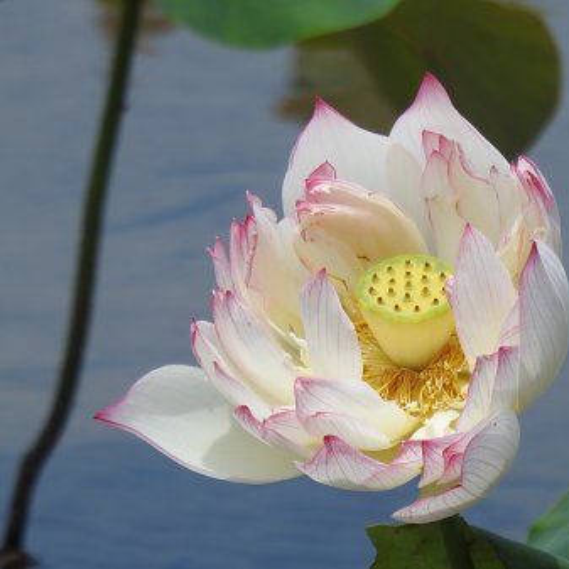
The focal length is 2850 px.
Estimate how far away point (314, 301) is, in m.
1.034
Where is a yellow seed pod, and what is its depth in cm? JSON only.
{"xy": [407, 308], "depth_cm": 107.7}
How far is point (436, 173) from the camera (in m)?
1.095
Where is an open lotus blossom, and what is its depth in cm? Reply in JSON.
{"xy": [373, 319], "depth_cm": 109.1}
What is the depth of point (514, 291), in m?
1.034
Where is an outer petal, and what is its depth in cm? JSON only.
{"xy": [196, 428], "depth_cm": 108.2}
